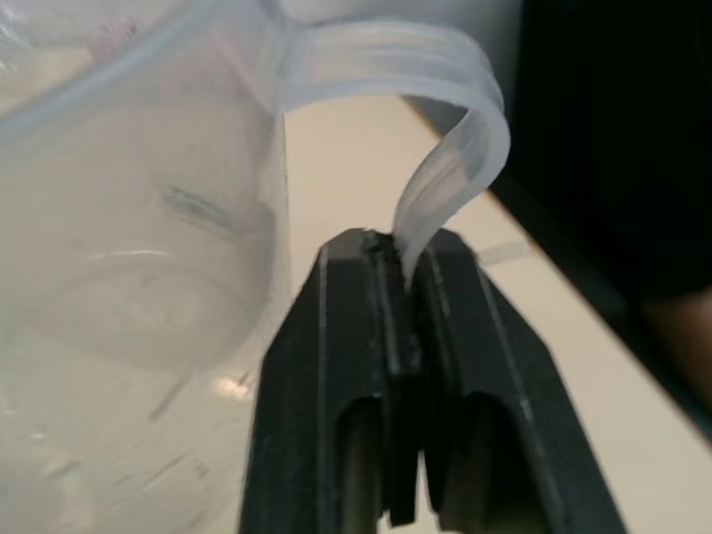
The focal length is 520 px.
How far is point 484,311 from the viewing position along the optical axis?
0.065 m

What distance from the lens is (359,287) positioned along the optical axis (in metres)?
0.067

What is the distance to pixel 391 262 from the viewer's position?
0.072 metres

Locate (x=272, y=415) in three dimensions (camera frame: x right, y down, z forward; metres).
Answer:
(-0.009, 0.017, 0.059)

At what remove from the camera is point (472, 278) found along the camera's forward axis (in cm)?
6.8

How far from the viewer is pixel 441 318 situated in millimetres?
64

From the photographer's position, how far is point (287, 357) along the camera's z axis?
6.2 centimetres

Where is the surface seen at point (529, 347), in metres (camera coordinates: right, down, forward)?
(0.021, 0.010, 0.063)

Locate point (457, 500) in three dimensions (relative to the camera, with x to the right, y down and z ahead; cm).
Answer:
(1.3, 2.9, 6.5)

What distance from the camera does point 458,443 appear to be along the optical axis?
0.202ft

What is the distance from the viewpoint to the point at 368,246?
0.073 meters

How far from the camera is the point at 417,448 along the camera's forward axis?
64 mm
